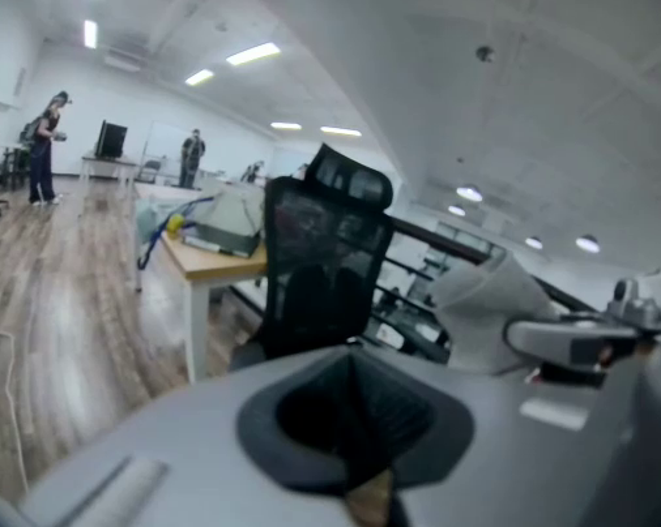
How distant is the surface at 320,133 from the surface at 434,115 in m?
Answer:
3.43
How distant is the surface at 405,168 from the surface at 446,138 in m?
Answer:
1.06
How distant is the surface at 486,131 from the surface at 274,209 in m?
Answer:
4.00
quick q: the surface at 405,168 under 2 m from the cam?
Answer:
no
Okay, how far behind the surface at 214,368 does the surface at 486,131 sit in m?
Answer:
1.45
For this image, determine the depth of the surface at 446,138. Use m.
Answer:
3.09
Which is further into the scene, the surface at 320,133 or the surface at 434,115?
Answer:
surface at 320,133
Say the depth of the surface at 274,209. Use m.
Answer:
0.53
